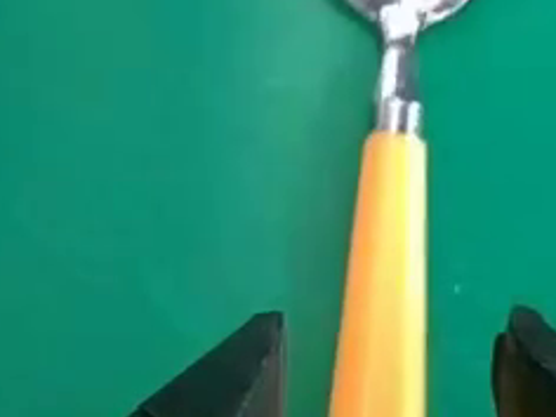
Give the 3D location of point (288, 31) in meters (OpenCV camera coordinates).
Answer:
(0.003, -0.047, 0.208)

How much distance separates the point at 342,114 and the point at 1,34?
0.315 feet

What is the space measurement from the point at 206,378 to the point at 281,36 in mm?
141

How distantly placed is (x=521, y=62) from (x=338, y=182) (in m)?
0.062

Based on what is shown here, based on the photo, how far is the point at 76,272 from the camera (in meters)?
0.185

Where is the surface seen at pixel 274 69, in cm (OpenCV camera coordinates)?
(-0.1, -3.6, 20.4)

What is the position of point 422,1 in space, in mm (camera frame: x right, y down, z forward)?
(37, -52, 194)

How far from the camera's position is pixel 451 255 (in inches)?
7.26

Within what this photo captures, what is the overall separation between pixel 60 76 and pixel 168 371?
0.086 m

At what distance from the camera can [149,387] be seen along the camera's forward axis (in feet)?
0.564

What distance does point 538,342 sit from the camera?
91 millimetres

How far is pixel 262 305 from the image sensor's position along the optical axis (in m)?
0.179

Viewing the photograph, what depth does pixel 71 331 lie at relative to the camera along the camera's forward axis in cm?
17.7

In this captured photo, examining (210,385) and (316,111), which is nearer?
(210,385)

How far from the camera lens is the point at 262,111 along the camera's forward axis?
0.199 meters

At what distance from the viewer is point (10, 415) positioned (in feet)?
0.557

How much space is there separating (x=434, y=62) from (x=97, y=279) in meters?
0.103

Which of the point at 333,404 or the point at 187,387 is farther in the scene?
the point at 333,404

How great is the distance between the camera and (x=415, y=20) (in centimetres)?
19.5

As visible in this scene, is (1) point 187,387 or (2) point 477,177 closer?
(1) point 187,387

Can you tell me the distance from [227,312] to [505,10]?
0.113 m
